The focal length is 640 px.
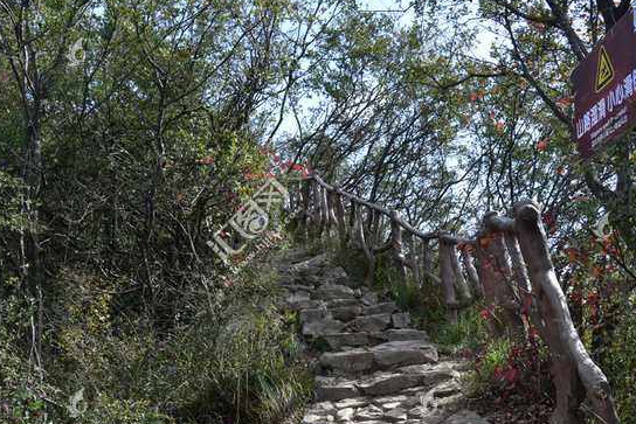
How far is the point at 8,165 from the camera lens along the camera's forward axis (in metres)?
7.21

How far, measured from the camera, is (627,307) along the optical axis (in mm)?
3754

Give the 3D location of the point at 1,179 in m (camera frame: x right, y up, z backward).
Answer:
(-2.71, 0.28, -5.28)

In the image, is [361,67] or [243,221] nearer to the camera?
[243,221]

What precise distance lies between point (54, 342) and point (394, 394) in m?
2.92

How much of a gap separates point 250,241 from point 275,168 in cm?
215

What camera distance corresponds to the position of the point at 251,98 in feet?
25.4

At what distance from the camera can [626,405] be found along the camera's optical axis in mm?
3568

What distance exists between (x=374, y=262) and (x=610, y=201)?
4.97 m

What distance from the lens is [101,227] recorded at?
6.88 m

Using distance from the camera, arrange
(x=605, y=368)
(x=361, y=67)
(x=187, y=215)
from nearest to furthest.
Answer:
(x=605, y=368) → (x=187, y=215) → (x=361, y=67)

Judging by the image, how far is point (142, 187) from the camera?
676 centimetres

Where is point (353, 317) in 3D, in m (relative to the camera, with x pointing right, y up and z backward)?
(0.38, -1.17, -7.16)

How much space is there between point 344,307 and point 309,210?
493 centimetres

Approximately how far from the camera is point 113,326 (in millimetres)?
6157

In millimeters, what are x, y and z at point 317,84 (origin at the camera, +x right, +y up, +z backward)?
(-38, 2932, -14911)

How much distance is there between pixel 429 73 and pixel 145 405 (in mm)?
5406

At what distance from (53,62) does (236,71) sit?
2562 mm

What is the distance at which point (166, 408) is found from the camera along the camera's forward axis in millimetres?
5126

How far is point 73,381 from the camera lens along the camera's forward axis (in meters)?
4.85

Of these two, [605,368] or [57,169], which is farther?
[57,169]

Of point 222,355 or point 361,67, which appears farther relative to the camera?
point 361,67

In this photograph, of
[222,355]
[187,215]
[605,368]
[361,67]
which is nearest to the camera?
[605,368]
